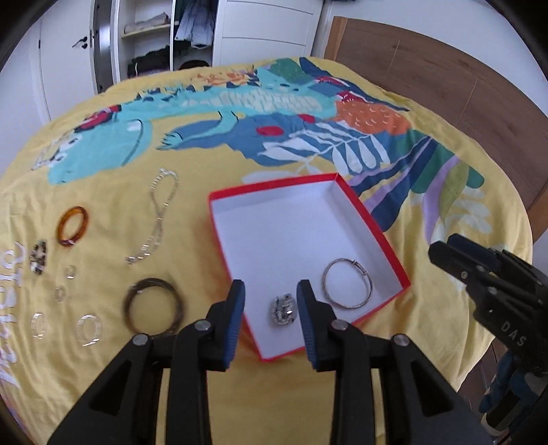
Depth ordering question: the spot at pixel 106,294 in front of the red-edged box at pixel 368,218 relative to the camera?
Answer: Yes.
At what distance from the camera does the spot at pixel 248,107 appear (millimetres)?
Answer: Around 503 mm.
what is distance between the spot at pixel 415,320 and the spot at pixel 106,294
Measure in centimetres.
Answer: Around 40.2 cm.
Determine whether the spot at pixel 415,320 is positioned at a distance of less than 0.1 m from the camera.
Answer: No.
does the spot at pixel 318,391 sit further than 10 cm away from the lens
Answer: Yes.
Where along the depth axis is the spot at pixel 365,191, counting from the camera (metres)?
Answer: Around 0.355 m.
